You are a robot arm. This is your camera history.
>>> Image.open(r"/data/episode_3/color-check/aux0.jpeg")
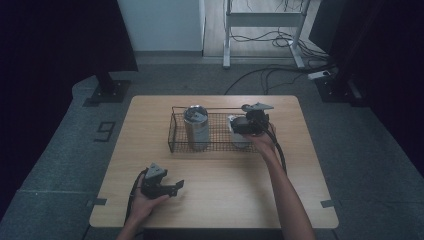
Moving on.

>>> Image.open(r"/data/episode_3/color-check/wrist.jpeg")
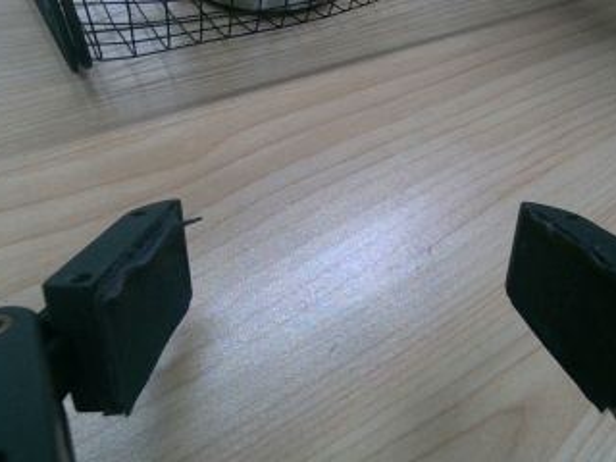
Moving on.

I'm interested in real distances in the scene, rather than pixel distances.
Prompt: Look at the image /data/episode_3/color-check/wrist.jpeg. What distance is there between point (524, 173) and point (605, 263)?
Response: Around 0.113 metres.

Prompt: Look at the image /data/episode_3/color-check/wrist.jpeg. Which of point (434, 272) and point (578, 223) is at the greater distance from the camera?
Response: My answer is point (434, 272).

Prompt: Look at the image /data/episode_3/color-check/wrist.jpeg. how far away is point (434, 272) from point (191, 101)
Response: My estimate is 0.113 metres.

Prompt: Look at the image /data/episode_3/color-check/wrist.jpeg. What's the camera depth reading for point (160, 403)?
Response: The depth is 0.108 metres.

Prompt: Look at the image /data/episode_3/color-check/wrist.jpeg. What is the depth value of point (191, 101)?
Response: Its depth is about 0.166 metres.

